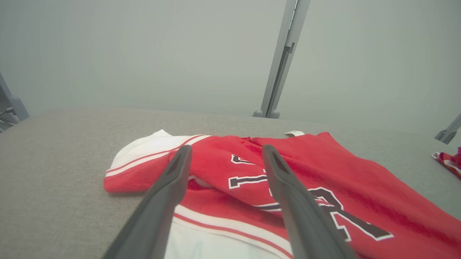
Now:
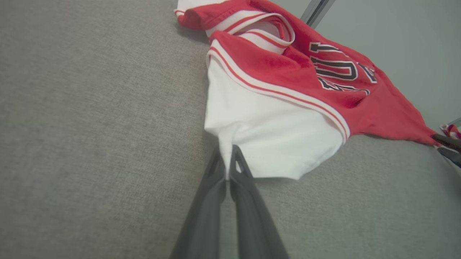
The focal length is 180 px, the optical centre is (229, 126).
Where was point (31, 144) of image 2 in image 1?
out of view
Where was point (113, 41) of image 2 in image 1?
[89, 221]
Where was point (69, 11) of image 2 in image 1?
[54, 198]
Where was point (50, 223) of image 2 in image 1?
out of view
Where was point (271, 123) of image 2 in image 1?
out of view
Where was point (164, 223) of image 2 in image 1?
out of view
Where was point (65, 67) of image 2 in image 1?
out of view
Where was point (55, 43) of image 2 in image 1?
[43, 242]
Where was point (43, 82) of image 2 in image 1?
out of view
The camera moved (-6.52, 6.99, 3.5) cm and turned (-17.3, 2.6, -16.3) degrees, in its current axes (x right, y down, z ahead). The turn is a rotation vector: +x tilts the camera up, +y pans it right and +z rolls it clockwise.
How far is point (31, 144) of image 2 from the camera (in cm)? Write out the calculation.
Same point in image 1: out of view, so can't triangulate
Estimated depth ≈ 9.3 cm
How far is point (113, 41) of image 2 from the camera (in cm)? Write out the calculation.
Same point in image 1: (89, 221)
Lens distortion: small
Corrected for the turn = (89, 221) rotated by (17.3, -2.6, 16.3) degrees = (73, 121)
Parallax in y = 121 - 41 = 80 px
Pixels from centre = 121 - 126 = -5 px
Depth = (focal length * move down - pixels from centre * move ahead) / parallax = (180 * 6.99 - (-5) * 3.5) / 80 = (1258.2 - (-17.5)) / 80 = 1275.7 / 80 = 15.9 cm
